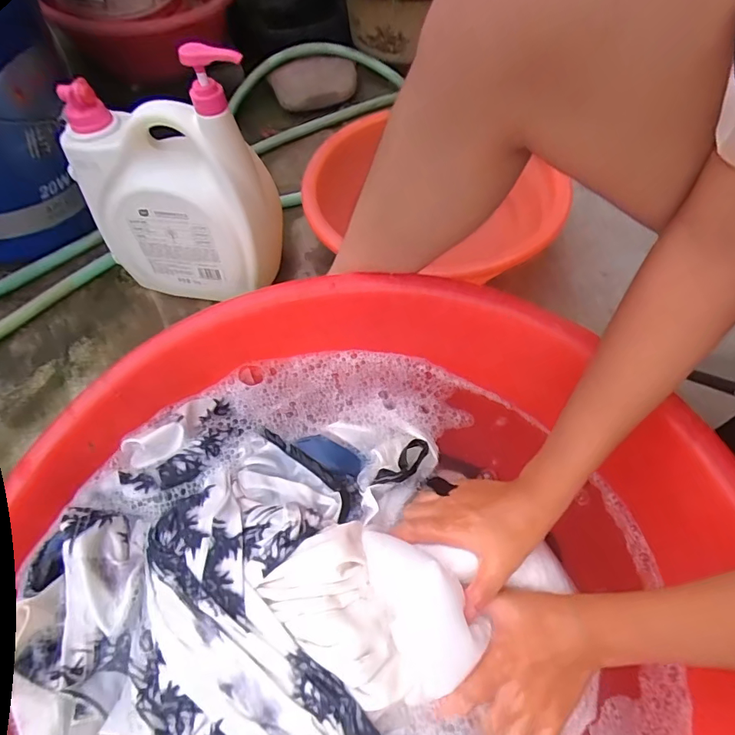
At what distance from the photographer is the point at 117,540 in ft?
1.257

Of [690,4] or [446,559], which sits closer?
[690,4]

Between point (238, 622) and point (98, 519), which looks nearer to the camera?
point (238, 622)

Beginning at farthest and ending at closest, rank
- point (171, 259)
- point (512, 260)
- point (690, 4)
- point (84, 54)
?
point (84, 54), point (171, 259), point (512, 260), point (690, 4)

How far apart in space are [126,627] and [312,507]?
163 mm

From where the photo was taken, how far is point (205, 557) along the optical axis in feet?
1.196

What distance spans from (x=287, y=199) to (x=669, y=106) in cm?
66.4

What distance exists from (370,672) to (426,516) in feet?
0.424

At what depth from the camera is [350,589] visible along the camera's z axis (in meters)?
0.347

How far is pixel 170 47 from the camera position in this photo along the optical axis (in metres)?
0.896

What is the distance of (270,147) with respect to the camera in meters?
0.900

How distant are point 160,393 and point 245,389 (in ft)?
0.263

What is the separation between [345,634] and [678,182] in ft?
1.171

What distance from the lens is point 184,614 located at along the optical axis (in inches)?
13.38

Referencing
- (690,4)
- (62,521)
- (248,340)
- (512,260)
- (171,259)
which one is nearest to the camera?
(690,4)

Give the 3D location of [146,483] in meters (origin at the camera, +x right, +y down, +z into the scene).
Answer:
(-0.193, 0.102, 0.410)

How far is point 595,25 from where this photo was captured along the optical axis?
0.738ft

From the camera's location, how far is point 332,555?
1.158 feet

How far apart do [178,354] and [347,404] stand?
0.170m

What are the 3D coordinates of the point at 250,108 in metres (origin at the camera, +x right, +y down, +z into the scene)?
(-0.229, -0.507, 0.918)

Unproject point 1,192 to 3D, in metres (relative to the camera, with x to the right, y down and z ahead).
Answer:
(-0.531, -0.254, 0.680)

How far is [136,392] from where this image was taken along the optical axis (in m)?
0.434

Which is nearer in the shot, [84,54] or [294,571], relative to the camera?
[294,571]
